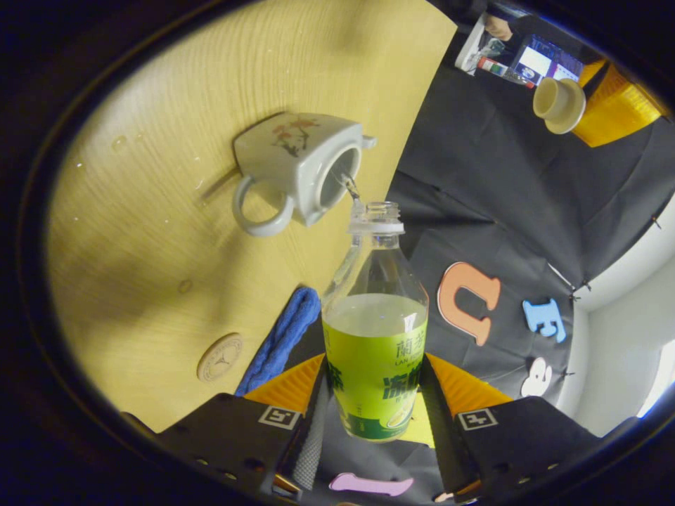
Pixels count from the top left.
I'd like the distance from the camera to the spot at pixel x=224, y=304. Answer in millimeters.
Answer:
239 mm.
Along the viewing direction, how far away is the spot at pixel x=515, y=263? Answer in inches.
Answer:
34.5 in.
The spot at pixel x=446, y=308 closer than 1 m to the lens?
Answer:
Yes.
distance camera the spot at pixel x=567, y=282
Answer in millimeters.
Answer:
915 mm.
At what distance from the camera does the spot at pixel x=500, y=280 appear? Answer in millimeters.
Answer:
813 mm.
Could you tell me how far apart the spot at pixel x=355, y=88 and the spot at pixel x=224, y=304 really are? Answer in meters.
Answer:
0.331 m.
